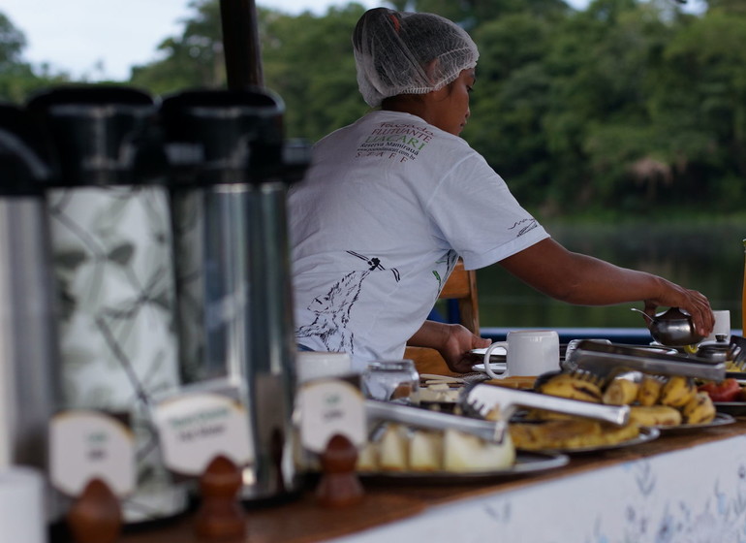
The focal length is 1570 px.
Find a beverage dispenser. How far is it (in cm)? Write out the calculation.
Pixel: (112, 269)
Edge pixels: (93, 86), (143, 521)
Size in the image = √((143 − 93)² + (521 − 86)²) = 438 px
Physical size ≈ 38.2 cm
Distance from the camera = focal length × physical size / size in the image = 1570 × 38.2 / 438 = 136.9 cm
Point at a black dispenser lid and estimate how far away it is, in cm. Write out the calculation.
Pixel: (227, 136)
Edge pixels: (163, 124), (296, 153)
Size in the image = √((296 − 163)² + (153 − 124)²) = 136 px
Physical size ≈ 12.3 cm
Distance from the camera = focal length × physical size / size in the image = 1570 × 12.3 / 136 = 142.0 cm
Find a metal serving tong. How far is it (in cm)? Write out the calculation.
Pixel: (539, 401)
Edge pixels: (461, 396), (628, 413)
Size in the image = √((628 − 461)² + (413 − 396)²) = 168 px
Physical size ≈ 18.3 cm
Distance from the camera = focal length × physical size / size in the image = 1570 × 18.3 / 168 = 171.0 cm
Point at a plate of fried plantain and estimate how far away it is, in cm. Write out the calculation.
Pixel: (575, 435)
Edge pixels: (512, 435), (657, 435)
Size in the image = 657 − 512 = 145 px
Physical size ≈ 15.8 cm
Distance from the camera = focal length × physical size / size in the image = 1570 × 15.8 / 145 = 171.1 cm
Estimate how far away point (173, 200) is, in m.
1.449
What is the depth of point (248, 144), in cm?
141.0
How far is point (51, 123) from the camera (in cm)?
135.3
